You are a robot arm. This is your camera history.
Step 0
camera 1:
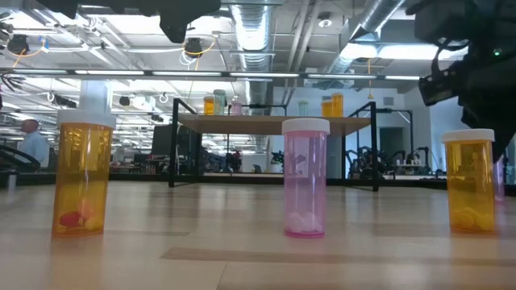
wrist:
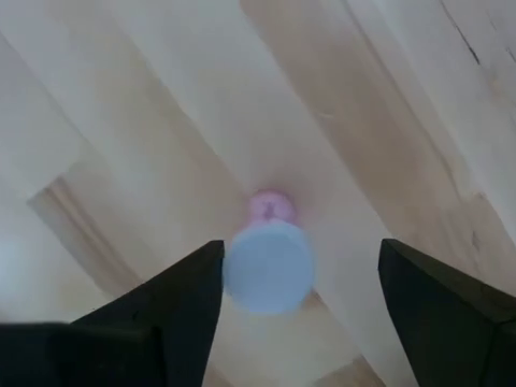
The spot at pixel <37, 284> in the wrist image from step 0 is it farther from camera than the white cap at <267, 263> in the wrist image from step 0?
yes
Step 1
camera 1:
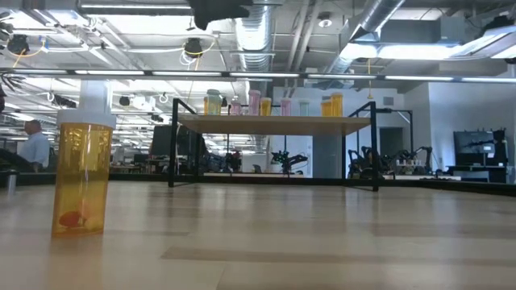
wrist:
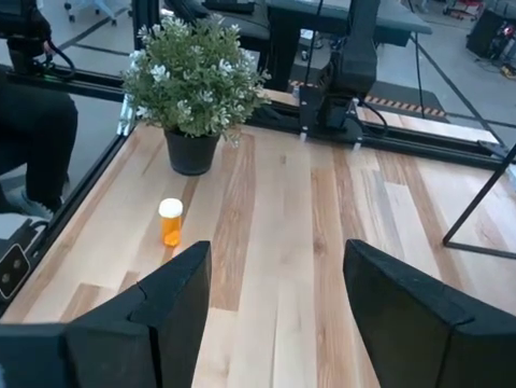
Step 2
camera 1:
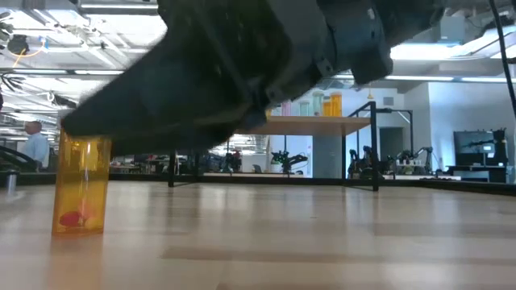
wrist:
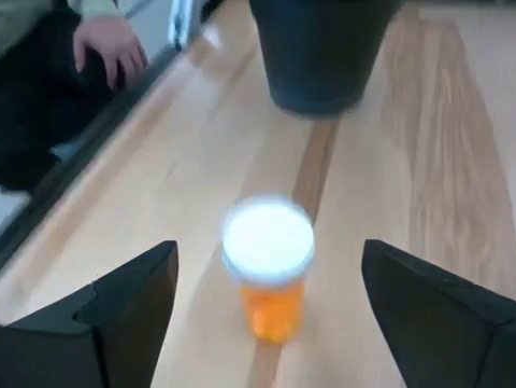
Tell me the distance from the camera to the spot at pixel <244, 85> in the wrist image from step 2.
25.7 cm
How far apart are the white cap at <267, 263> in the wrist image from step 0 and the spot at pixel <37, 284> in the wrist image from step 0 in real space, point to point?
14.1 cm
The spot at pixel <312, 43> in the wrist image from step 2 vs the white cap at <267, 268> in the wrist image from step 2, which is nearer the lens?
the white cap at <267, 268> in the wrist image from step 2
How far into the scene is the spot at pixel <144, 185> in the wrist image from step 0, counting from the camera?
15.8 cm
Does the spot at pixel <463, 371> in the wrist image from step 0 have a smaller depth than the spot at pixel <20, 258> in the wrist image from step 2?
yes
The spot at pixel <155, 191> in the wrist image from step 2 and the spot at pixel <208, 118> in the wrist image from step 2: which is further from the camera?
the spot at pixel <208, 118> in the wrist image from step 2
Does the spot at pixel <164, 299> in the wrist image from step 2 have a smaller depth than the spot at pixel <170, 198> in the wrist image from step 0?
yes
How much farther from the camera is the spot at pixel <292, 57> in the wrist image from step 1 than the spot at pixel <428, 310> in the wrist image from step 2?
93.2 cm
